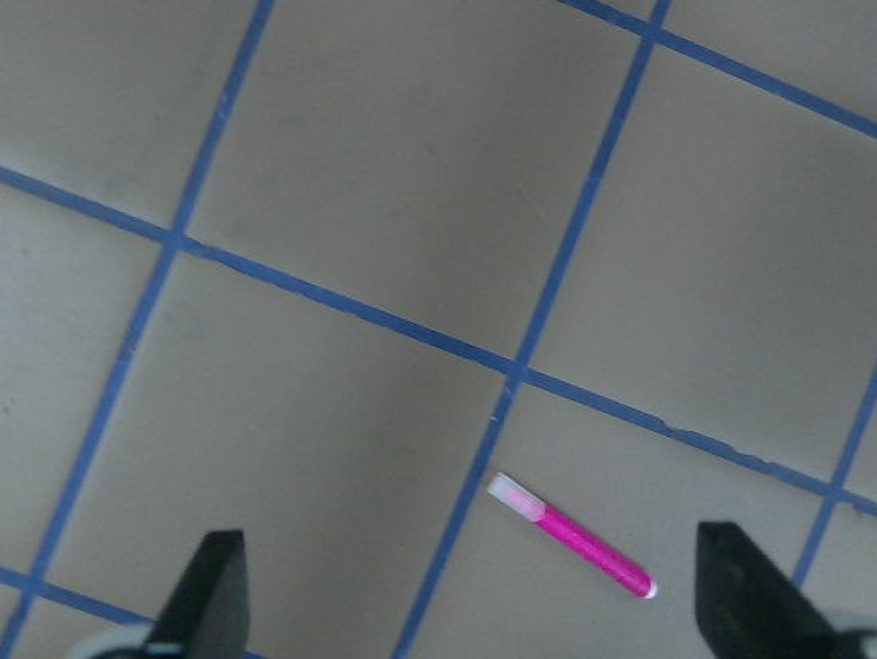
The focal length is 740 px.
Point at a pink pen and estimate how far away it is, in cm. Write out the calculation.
Position in the image: (506, 490)
Endpoints: (493, 480), (655, 592)
Apparent span = √((655 - 493)² + (592 - 480)²) = 197 px
Physical span ≈ 13.3 cm
Depth = focal length × physical span / apparent span = 740 × 13.3 / 197 = 50.0 cm
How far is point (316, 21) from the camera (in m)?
0.470
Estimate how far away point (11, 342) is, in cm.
46.5
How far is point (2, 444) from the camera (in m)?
0.467
